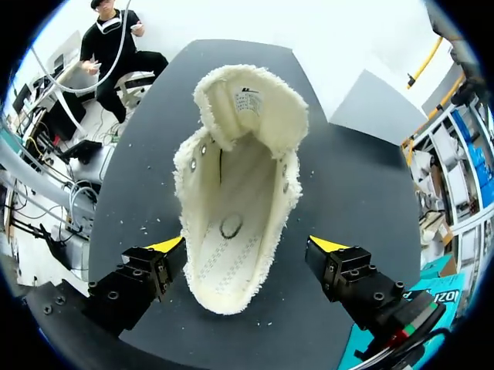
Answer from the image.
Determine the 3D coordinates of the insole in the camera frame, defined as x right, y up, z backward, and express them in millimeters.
[-8, -38, -182]
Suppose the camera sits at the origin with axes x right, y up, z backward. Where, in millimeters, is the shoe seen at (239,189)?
[-8, -8, -196]
